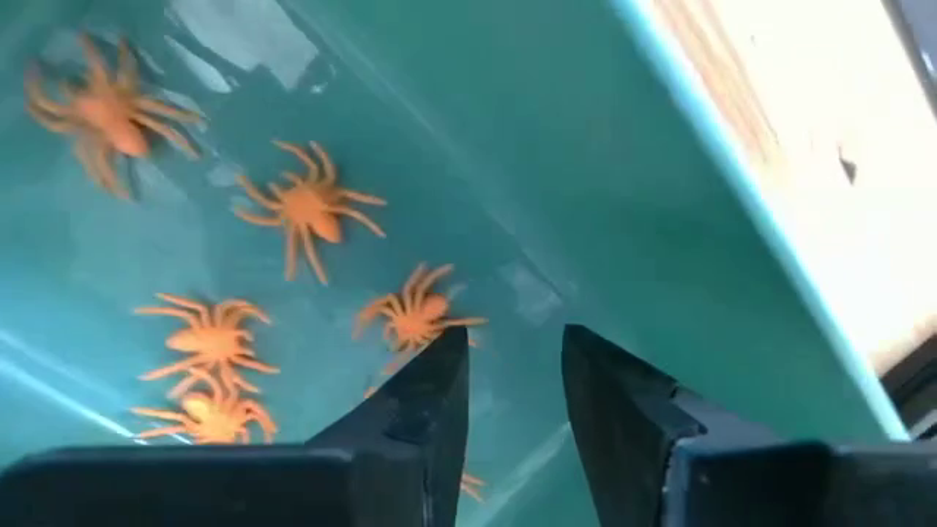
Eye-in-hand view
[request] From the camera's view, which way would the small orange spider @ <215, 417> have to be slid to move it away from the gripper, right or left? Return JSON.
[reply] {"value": "left"}
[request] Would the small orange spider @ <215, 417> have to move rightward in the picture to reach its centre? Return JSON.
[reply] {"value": "yes"}
